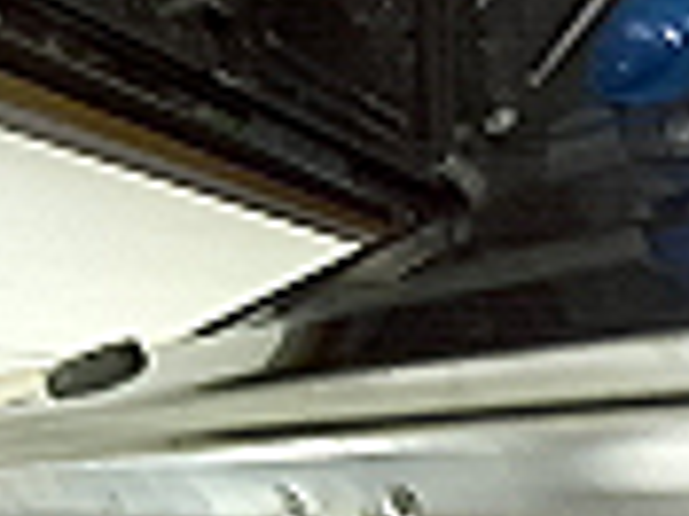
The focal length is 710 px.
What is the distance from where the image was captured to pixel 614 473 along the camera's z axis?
193 millimetres

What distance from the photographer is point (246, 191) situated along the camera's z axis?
0.73 metres

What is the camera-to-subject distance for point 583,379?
0.674 ft

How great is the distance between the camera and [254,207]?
76.2 centimetres

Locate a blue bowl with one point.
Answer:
(661, 27)

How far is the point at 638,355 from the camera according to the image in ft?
0.64

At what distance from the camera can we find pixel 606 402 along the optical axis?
0.20 meters
